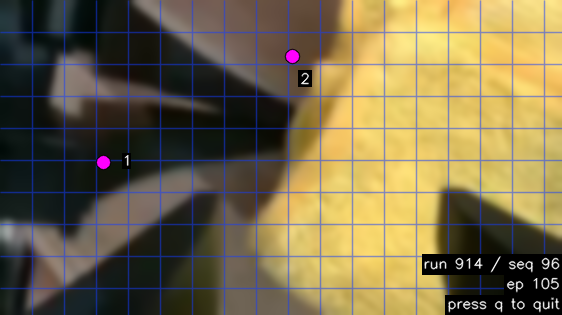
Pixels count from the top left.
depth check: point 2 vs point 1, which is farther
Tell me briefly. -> It would be point 2.
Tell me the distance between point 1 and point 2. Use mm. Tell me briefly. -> I'd say 82 mm.
